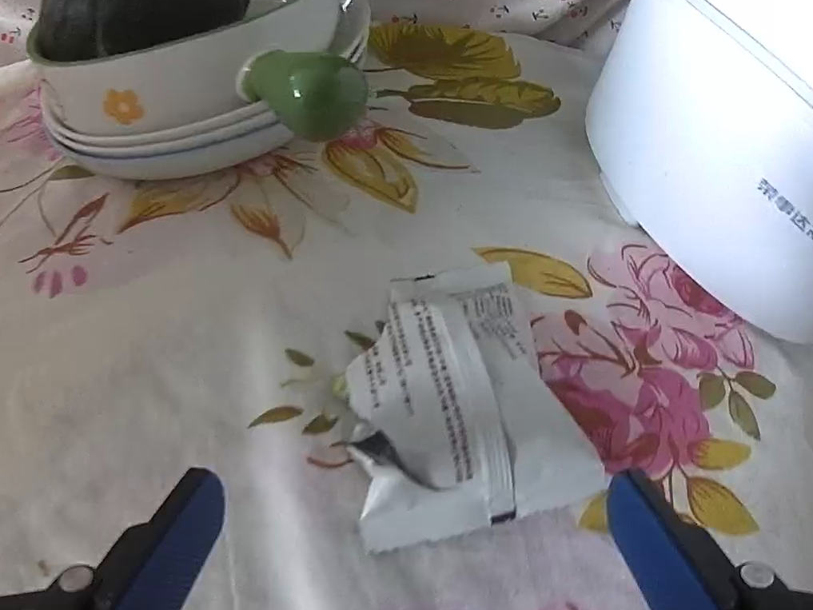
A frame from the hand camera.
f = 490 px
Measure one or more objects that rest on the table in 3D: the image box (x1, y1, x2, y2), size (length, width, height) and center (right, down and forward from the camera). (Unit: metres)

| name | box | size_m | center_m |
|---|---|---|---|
| white snack packet | [345, 264, 607, 551] | [0.099, 0.072, 0.025] | [0.016, 0.024, 0.159] |

